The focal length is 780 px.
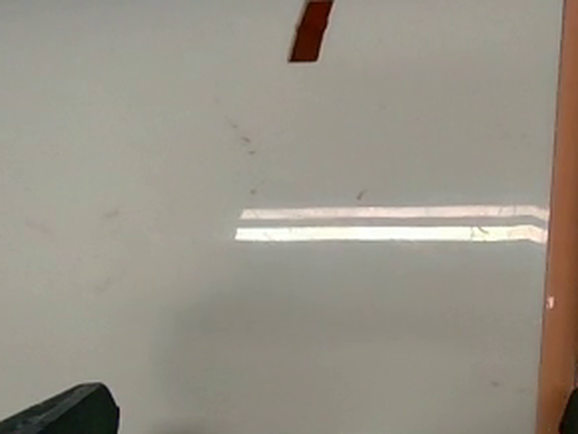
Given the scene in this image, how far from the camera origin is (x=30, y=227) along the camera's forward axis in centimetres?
18.3

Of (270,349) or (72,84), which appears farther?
(72,84)

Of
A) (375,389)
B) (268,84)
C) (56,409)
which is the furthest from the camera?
(268,84)

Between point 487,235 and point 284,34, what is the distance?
0.224 feet

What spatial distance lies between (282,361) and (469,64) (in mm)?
72

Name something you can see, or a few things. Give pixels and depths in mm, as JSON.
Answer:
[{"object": "drum cabinet", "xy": [216, 281], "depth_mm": 165}]

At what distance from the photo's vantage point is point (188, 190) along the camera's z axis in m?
0.174

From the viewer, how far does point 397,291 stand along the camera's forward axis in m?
0.152

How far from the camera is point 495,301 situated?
0.145 meters

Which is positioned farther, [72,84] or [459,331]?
[72,84]

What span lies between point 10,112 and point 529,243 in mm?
125

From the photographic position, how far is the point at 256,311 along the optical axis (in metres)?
0.161

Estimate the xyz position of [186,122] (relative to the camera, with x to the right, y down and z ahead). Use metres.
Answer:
(-0.022, -0.020, 0.180)

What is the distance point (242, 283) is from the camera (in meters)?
0.163

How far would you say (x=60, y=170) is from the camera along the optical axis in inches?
7.30

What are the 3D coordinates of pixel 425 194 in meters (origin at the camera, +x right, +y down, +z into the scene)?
(0.027, -0.004, 0.156)

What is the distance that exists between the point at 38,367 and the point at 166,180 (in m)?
0.050

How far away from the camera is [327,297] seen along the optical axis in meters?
0.157
